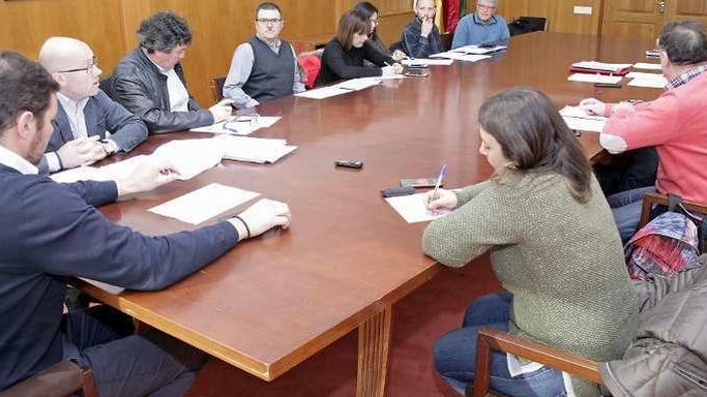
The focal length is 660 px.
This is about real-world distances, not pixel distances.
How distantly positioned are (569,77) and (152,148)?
2.68 meters

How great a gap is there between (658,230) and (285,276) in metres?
1.31

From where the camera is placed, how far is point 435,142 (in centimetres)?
265

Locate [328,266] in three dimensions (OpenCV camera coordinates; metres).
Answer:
(-0.06, 0.16, 1.59)

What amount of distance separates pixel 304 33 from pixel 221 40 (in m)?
1.18

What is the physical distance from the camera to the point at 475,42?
597cm

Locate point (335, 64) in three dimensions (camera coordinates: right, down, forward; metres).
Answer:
(-0.11, -0.86, 4.24)

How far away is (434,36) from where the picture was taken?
5.60 meters

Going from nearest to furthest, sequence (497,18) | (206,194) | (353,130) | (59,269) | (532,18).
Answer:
(59,269) → (206,194) → (353,130) → (497,18) → (532,18)

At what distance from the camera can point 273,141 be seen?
2610mm

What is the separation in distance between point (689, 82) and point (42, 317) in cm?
233

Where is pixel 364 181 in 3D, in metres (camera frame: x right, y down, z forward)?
(0.04, -0.06, 2.18)

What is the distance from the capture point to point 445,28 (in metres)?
8.86

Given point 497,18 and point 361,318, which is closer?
point 361,318

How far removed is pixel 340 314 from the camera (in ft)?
4.53

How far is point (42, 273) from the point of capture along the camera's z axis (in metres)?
1.41

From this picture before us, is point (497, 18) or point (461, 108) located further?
point (497, 18)

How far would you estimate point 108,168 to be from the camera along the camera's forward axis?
227 centimetres

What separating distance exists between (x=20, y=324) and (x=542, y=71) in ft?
12.0

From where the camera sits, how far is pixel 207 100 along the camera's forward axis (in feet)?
19.9

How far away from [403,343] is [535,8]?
25.2 feet

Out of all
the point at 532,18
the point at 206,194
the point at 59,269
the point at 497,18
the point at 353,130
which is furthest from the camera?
the point at 532,18
